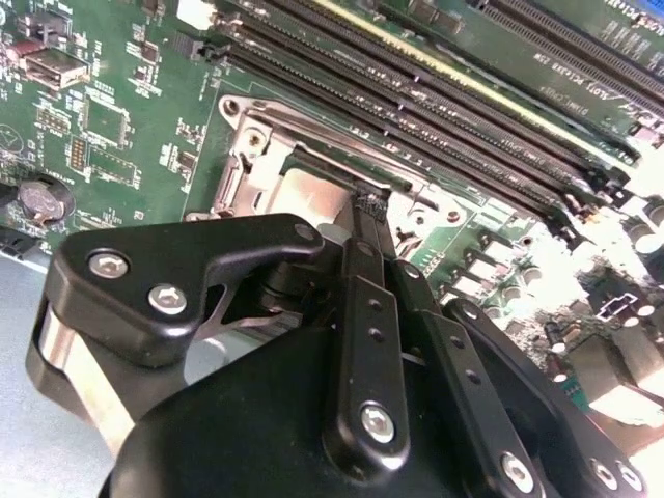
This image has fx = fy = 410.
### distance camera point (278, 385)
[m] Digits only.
0.070

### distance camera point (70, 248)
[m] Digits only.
0.071

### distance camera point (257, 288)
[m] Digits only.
0.110

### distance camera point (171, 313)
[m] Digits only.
0.070

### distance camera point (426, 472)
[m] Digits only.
0.066

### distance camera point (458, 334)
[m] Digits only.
0.094

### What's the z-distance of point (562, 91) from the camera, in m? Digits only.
0.132

